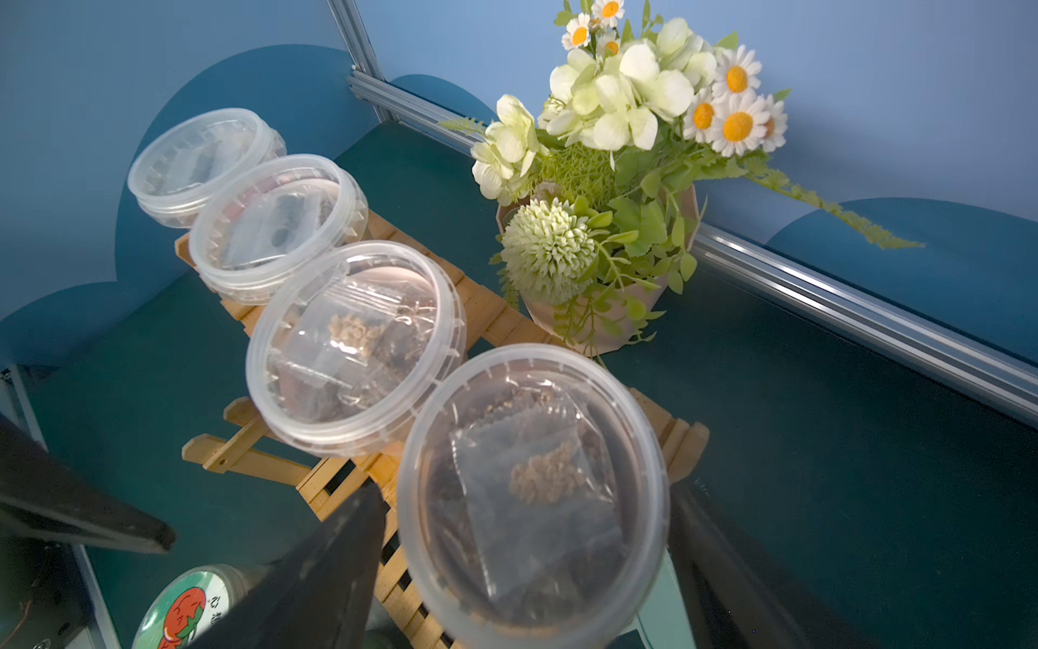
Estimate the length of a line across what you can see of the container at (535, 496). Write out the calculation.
Real size ≈ 6.8 cm
Opposite edges: (397, 496), (668, 496)
Size in pixels = 668 - 397 = 271 px
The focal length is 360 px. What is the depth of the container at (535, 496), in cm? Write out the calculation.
Depth = focal length * real size / size in pixels = 360 * 6.8 / 271 = 9.0 cm
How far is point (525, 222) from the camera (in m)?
0.228
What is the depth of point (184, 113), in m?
0.543
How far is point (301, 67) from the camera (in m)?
0.630
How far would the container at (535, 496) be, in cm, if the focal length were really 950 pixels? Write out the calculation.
Depth = focal length * real size / size in pixels = 950 * 6.8 / 271 = 23.8 cm
